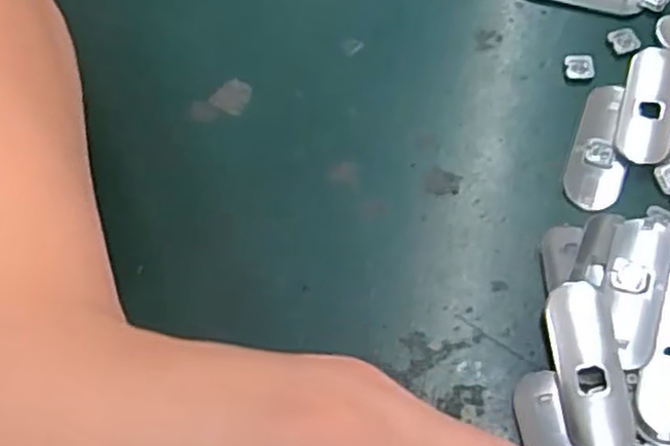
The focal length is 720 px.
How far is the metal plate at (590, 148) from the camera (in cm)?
24.7
